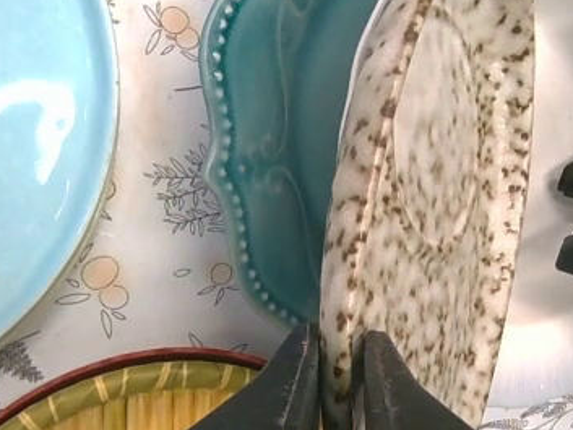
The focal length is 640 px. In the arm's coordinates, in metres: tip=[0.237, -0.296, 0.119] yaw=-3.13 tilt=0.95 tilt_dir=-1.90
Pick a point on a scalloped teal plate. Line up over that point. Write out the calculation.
Scalloped teal plate: pixel (270, 68)
Where the gripper would land: (229, 315)
Error right in the image ≈ -0.002 m
Error up in the image ≈ 0.078 m
Image right, in the arm's axes = (cos(yaw), sin(yaw)) = (cos(-3.13), sin(-3.13)) = (-1.000, -0.012)
Image up, in the arm's axes = (-sin(yaw), cos(yaw)) = (0.012, -1.000)
Move = error right * image right + error up * image up = -0.002 * (-1.000, -0.012) + 0.078 * (0.012, -1.000) = (0.003, -0.078) m
New position = tip + move = (0.237, -0.296) + (0.003, -0.078) = (0.240, -0.374) m
Distance to move = sqrt(0.003^2 + (-0.078)^2) = 0.078 m
Lined up to begin with (within 0.02 m)? 0.078 >= 0.02, so no
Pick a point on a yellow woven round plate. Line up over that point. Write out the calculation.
Yellow woven round plate: pixel (133, 406)
Where the gripper would land: (229, 315)
Error right in the image ≈ -0.036 m
Error up in the image ≈ -0.029 m
Image right, in the arm's axes = (cos(yaw), sin(yaw)) = (cos(-3.13), sin(-3.13)) = (-1.000, -0.012)
Image up, in the arm's axes = (-sin(yaw), cos(yaw)) = (0.012, -1.000)
Move = error right * image right + error up * image up = -0.036 * (-1.000, -0.012) + (-0.029) * (0.012, -1.000) = (0.036, 0.029) m
New position = tip + move = (0.237, -0.296) + (0.036, 0.029) = (0.273, -0.267) m
Distance to move = sqrt(0.036^2 + 0.029^2) = 0.046 m
Lined up to begin with (within 0.02 m)? 0.046 >= 0.02, so no
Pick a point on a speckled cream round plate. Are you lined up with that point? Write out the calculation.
Speckled cream round plate: pixel (440, 198)
Where the gripper would land: (229, 315)
Error right in the image ≈ 0.042 m
Error up in the image ≈ 0.039 m
Image right, in the arm's axes = (cos(yaw), sin(yaw)) = (cos(-3.13), sin(-3.13)) = (-1.000, -0.012)
Image up, in the arm's axes = (-sin(yaw), cos(yaw)) = (0.012, -1.000)
Move = error right * image right + error up * image up = 0.042 * (-1.000, -0.012) + 0.039 * (0.012, -1.000) = (-0.042, -0.040) m
New position = tip + move = (0.237, -0.296) + (-0.042, -0.040) = (0.195, -0.336) m
Distance to move = sqrt((-0.042)^2 + (-0.040)^2) = 0.058 m
Lined up (within 0.02 m)? 0.058 >= 0.02, so no
